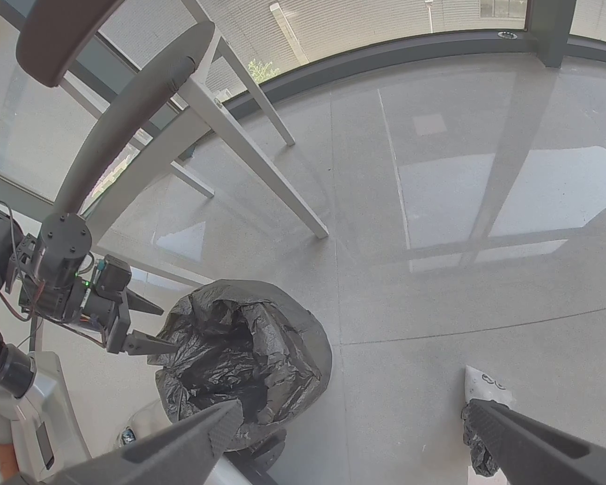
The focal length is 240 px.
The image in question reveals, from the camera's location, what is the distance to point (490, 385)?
27.0 centimetres

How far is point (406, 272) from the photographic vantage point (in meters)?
0.459

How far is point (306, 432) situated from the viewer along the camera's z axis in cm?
41.8

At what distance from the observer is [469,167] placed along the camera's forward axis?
48.5cm

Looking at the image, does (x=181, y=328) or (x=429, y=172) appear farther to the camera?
(x=429, y=172)

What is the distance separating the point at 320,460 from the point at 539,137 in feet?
3.094

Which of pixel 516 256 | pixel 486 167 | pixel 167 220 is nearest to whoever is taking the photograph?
pixel 516 256

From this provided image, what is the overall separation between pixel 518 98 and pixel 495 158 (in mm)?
281

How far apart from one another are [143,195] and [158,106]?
1217 millimetres

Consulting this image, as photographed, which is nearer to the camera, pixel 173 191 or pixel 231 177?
pixel 231 177

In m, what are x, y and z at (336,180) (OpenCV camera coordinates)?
(0.084, -0.164, 0.641)

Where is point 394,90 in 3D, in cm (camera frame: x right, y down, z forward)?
(26.9, -50.4, 69.6)

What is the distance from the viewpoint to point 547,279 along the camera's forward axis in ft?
1.034

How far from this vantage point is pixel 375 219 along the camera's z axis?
1.777ft

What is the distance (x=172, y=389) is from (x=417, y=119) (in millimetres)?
819

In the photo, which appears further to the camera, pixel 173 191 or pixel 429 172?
pixel 173 191

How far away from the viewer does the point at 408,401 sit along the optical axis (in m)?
0.356

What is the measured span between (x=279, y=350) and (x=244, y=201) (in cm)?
59.7

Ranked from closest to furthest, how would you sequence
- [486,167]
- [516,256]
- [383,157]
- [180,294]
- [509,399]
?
[509,399] < [516,256] < [486,167] < [383,157] < [180,294]

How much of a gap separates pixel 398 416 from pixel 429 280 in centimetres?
27.6

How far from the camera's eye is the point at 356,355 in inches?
17.32

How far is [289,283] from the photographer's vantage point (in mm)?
580

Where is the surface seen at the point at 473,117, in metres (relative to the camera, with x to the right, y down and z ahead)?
(0.440, -0.364, 0.532)
